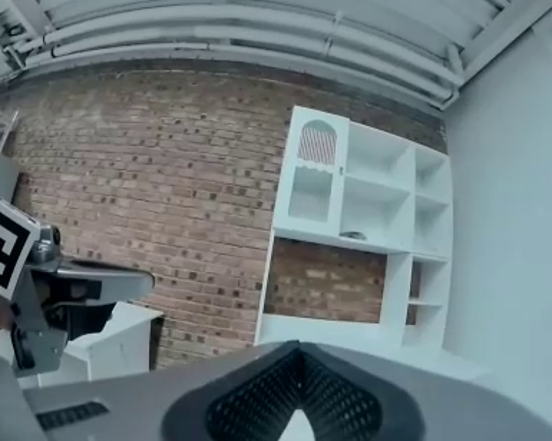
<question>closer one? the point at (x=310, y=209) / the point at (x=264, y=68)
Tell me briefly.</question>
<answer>Going with the point at (x=310, y=209).</answer>
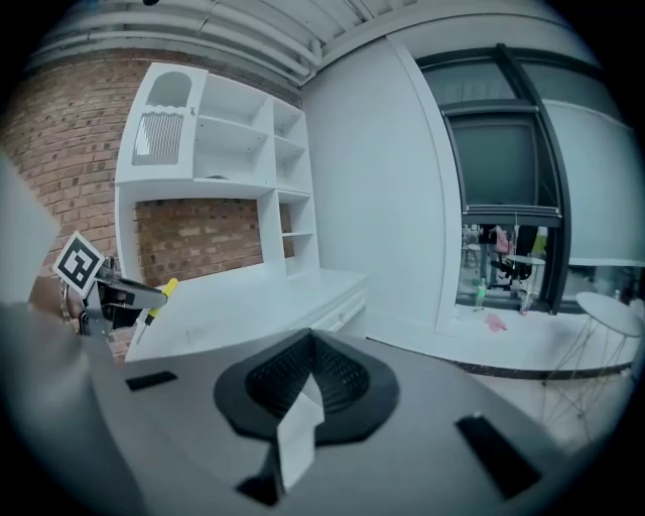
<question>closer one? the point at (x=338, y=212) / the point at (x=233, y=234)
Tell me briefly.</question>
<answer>Going with the point at (x=233, y=234).</answer>
